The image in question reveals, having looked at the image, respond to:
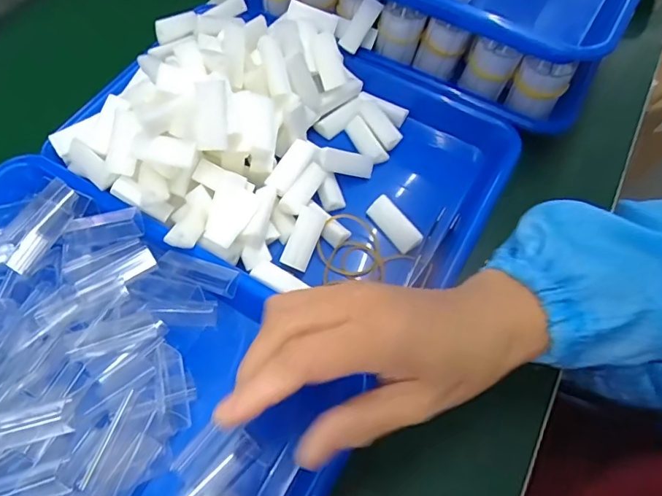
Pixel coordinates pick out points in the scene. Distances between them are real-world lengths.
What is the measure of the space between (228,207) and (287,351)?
0.525 ft

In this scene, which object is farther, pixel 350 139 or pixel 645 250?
pixel 350 139

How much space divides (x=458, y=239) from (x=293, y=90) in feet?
0.574

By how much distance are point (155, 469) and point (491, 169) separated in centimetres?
34.0

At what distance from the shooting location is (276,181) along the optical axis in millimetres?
356

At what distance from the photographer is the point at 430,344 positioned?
0.739 ft

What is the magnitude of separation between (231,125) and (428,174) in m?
0.180

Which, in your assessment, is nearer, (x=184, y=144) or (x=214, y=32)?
(x=184, y=144)

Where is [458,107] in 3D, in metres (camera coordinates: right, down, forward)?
(0.106, -0.120, 0.428)

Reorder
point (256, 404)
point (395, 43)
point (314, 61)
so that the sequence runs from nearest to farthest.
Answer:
point (256, 404) → point (314, 61) → point (395, 43)

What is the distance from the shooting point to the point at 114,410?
276 mm

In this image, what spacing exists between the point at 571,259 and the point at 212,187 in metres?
0.233

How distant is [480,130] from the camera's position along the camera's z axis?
426 millimetres

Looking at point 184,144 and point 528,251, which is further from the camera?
point 184,144

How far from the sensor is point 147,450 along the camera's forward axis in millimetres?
276

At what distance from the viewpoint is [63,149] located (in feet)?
1.149

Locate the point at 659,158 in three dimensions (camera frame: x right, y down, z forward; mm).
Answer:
(915, -253, 1494)

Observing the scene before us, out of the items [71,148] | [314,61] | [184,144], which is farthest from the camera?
[314,61]

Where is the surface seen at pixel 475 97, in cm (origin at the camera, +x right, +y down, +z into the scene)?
(12.0, -12.9, 42.9)

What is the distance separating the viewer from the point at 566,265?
0.851 feet

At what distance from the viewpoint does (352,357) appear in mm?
213

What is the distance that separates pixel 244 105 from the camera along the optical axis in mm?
334

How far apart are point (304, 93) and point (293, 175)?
0.075 meters
